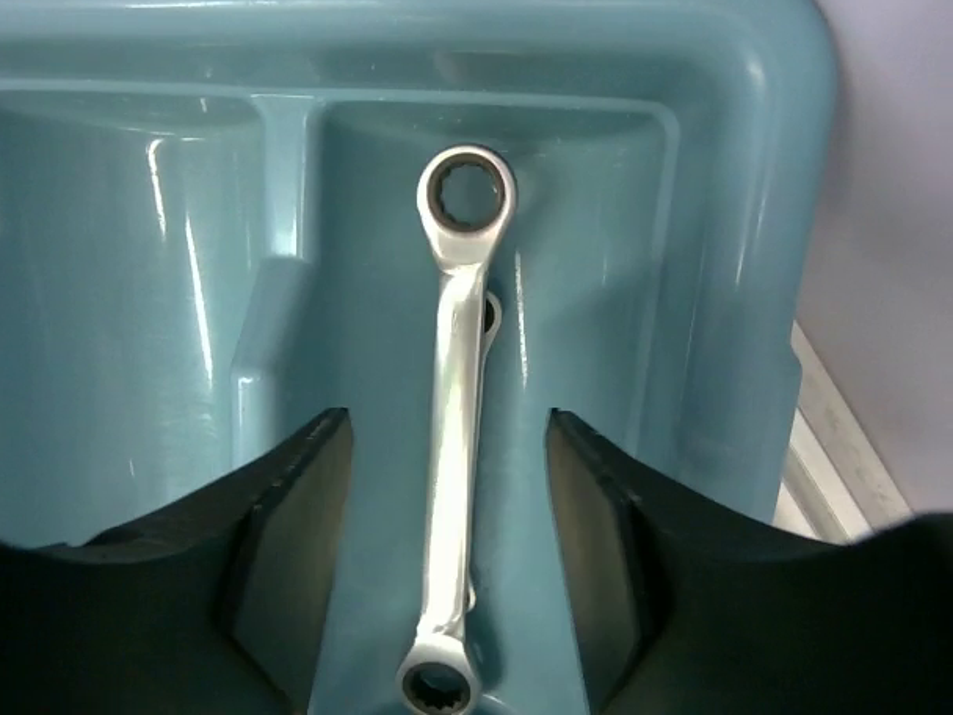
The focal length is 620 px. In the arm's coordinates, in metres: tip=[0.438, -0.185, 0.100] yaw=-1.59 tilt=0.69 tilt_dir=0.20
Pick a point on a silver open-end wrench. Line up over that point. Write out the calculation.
Silver open-end wrench: pixel (439, 682)
Where the gripper would land: (479, 367)
Gap right in the picture ≈ -0.019 m
Gap up in the picture ≈ -0.139 m
Picture right, in the arm's axes = (cos(yaw), sin(yaw)) = (cos(-1.59), sin(-1.59)) = (-0.019, -1.000)
Picture up, in the arm's axes = (-sin(yaw), cos(yaw)) = (1.000, -0.019)
Move = gap right × picture right + gap up × picture up = -0.019 × (-0.019, -1.000) + (-0.139) × (1.000, -0.019) = (-0.139, 0.022) m
Goal = tip + move = (0.438, -0.185) + (-0.139, 0.022) = (0.299, -0.163) m
Distance to move = √((-0.139)² + 0.022²) = 0.141 m
Lined up to begin with (within 0.02 m)? 0.141 ≥ 0.02, so no
